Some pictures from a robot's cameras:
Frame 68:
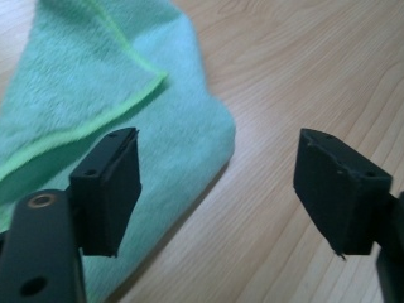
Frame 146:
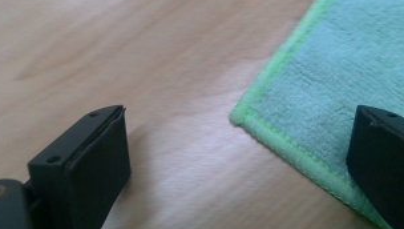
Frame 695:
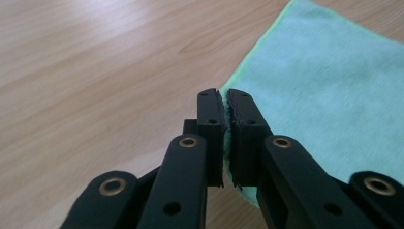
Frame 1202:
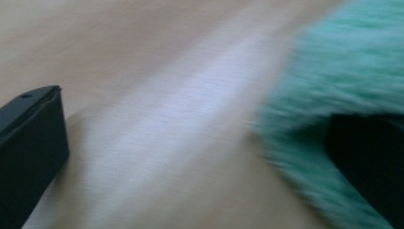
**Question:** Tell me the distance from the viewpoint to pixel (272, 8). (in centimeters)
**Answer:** ~13.0 centimeters

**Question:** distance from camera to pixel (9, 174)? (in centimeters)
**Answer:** ~6.0 centimeters

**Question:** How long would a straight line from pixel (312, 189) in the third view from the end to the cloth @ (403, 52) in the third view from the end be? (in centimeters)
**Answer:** ~7.0 centimeters

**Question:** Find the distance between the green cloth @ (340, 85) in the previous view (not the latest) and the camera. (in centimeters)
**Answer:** ~18.2 centimeters

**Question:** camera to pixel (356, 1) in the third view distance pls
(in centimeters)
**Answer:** ~24.5 centimeters

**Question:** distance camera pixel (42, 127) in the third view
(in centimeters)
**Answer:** ~15.2 centimeters

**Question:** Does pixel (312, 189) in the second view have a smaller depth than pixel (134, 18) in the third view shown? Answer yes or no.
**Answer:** yes

